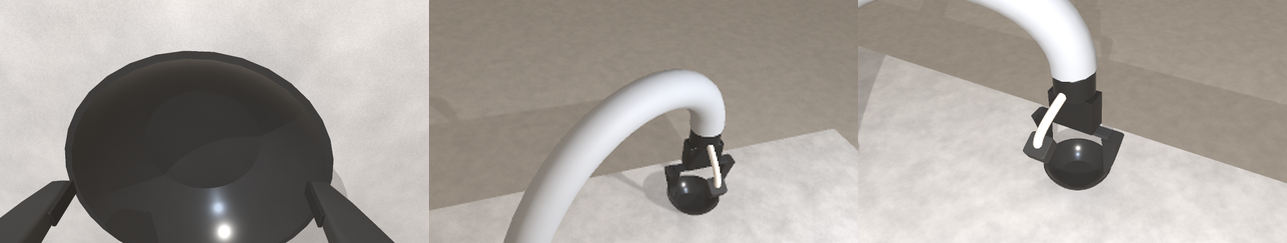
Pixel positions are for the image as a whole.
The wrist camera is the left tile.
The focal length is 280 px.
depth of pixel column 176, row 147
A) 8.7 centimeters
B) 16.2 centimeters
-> B
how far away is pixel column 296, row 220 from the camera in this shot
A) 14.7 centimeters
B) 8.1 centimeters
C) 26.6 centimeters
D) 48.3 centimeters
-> A
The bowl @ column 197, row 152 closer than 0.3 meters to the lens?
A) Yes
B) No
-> A
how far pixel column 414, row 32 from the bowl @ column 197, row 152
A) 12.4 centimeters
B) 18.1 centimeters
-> A
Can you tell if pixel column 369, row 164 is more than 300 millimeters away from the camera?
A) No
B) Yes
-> A
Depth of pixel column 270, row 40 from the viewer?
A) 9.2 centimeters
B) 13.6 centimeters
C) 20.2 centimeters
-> B
